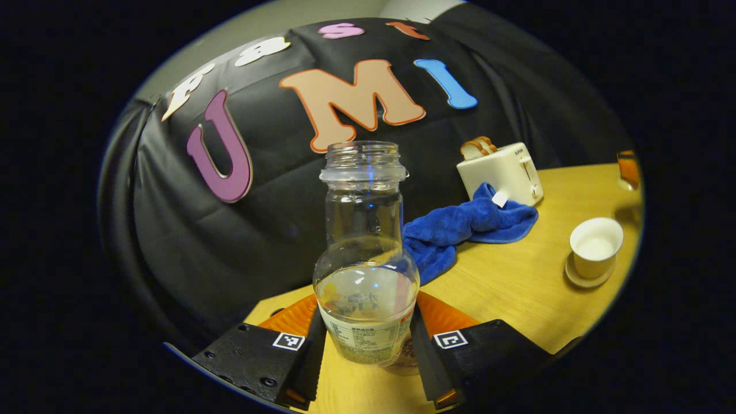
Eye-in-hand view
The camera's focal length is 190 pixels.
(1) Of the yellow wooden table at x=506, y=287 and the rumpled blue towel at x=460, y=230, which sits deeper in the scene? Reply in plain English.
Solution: The rumpled blue towel, I'd say.
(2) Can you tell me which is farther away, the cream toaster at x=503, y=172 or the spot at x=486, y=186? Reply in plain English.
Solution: The spot at x=486, y=186 is the farther one.
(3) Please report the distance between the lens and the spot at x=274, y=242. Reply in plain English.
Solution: Somewhere near 430 mm.
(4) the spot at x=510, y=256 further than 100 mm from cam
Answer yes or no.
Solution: yes
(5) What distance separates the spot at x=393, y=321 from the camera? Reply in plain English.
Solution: That's 74 mm.
